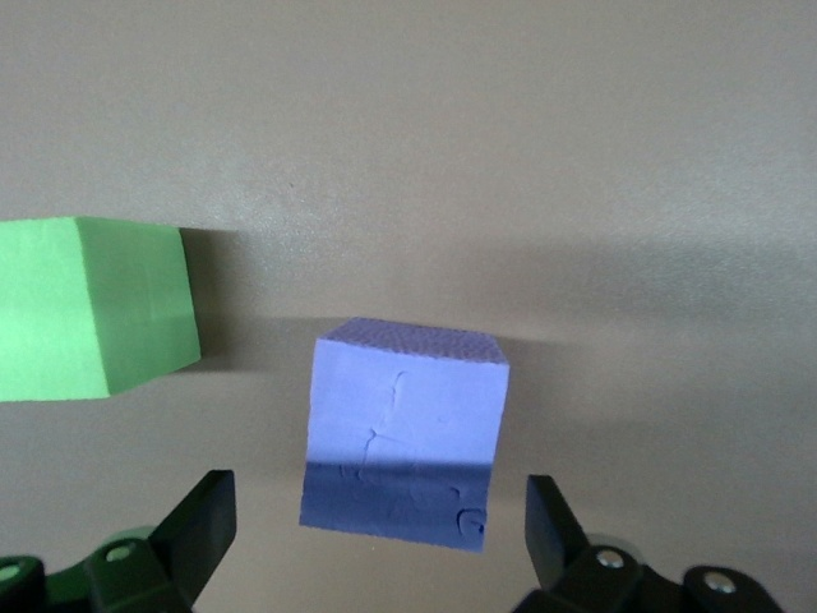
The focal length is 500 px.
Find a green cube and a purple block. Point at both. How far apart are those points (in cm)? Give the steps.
Green cube: pixel (97, 319), depth ≈ 15.7 cm
Purple block: pixel (406, 396), depth ≈ 15.1 cm
Offset across the image ≈ 10.2 cm
Depth offset = 15.7 - 15.1 = 0.6 cm
Straight-line distance = √(offset across the image² + depth offset²) = √(10.2² + 0.6²) = 10.2 cm
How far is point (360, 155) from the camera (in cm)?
20.0
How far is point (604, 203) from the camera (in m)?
0.194
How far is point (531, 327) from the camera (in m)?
0.203
